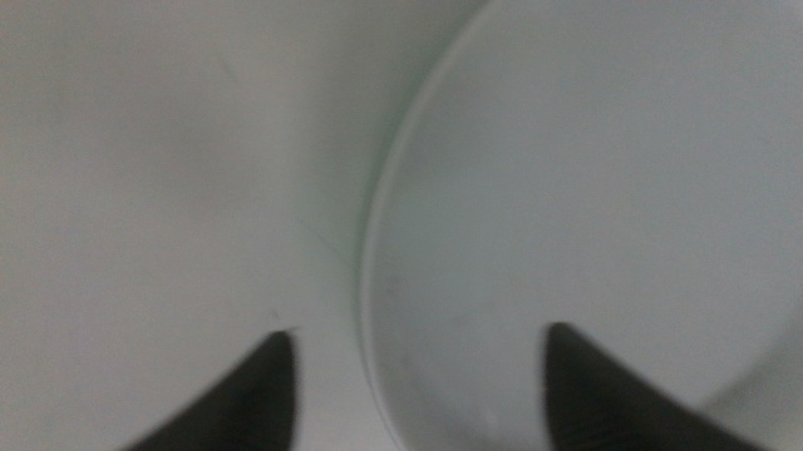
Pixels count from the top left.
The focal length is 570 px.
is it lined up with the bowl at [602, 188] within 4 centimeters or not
nope
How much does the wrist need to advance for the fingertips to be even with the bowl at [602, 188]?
6.6 centimeters
